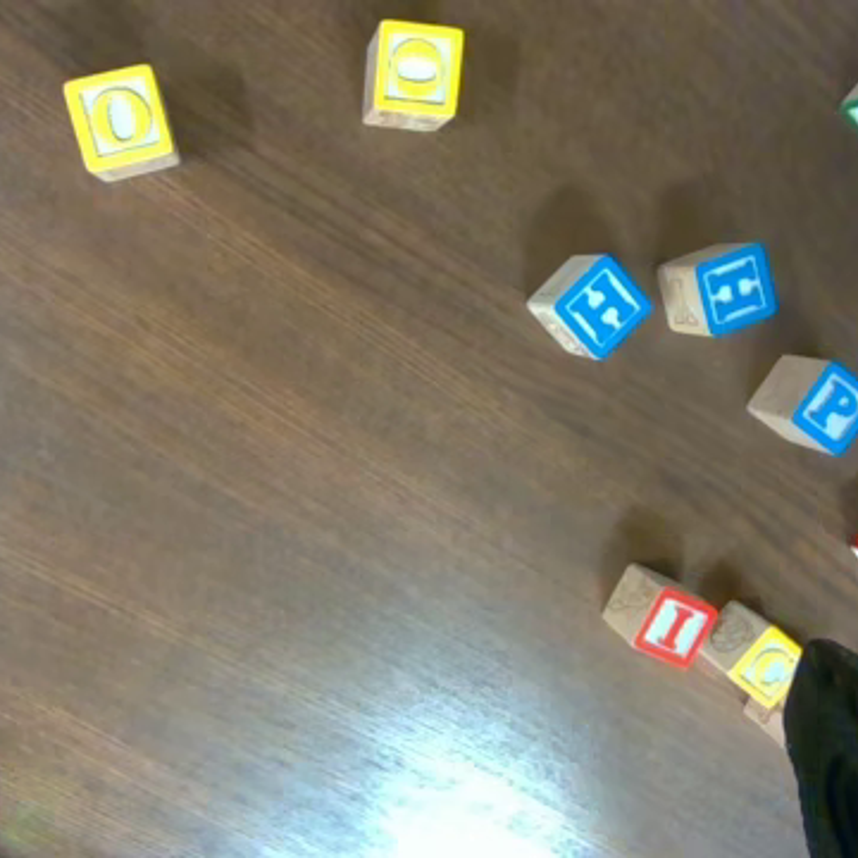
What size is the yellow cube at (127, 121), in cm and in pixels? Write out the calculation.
Physical span ≈ 3.1 cm
Endpoints: (76, 136), (163, 111)
Apparent span = √((163 − 76)² + (136 − 111)²) = 91 px
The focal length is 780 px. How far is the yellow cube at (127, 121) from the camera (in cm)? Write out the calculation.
Distance = focal length × physical span ÷ apparent span = 780 × 3.1 ÷ 91 = 26.6 cm
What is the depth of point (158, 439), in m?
0.316
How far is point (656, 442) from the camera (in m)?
0.346
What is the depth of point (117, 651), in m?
0.331
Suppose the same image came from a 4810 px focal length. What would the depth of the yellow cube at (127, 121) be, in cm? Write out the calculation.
Distance = focal length × physical span ÷ apparent span = 4810 × 3.1 ÷ 91 = 163.9 cm
